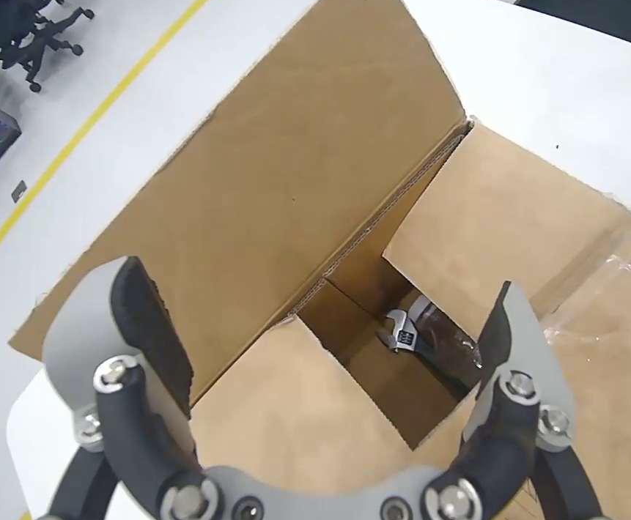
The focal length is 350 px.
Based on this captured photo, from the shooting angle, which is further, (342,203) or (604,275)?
(342,203)

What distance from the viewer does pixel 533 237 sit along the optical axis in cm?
21.9

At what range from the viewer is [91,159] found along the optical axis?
1841mm

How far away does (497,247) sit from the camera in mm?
231

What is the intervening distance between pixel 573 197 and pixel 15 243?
7.959 feet

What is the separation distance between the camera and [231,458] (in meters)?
0.233

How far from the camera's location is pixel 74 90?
2.169 m

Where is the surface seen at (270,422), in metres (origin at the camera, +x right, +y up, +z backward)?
(-0.030, -0.109, -0.231)

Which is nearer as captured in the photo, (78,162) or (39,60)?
(78,162)

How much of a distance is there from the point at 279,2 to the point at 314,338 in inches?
78.06

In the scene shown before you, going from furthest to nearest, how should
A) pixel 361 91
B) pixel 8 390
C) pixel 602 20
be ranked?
pixel 8 390 → pixel 602 20 → pixel 361 91

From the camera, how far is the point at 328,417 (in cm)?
21.8

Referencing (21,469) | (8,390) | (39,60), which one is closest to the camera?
(21,469)

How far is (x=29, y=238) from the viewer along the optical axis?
182.0cm

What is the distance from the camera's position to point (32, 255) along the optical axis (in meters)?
1.759

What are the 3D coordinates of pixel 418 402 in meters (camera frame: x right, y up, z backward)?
(0.105, -0.146, -0.349)

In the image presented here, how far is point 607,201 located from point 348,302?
0.203 metres

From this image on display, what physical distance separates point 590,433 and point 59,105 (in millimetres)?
2868

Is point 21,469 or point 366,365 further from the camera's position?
point 21,469

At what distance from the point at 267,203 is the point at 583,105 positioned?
399 millimetres

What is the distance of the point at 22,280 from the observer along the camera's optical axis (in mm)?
1727

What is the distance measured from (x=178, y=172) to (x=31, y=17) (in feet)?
10.186

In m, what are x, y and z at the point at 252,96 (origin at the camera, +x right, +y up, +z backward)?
(-0.036, 0.093, -0.201)
